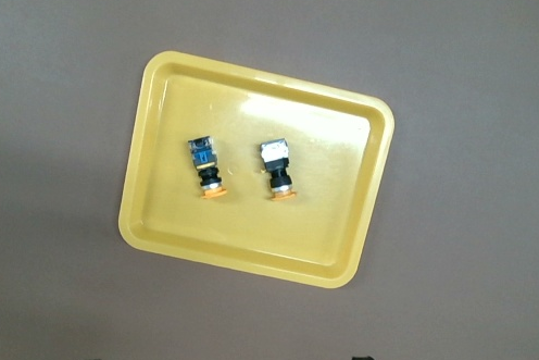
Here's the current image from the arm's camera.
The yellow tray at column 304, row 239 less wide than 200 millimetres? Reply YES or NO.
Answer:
NO
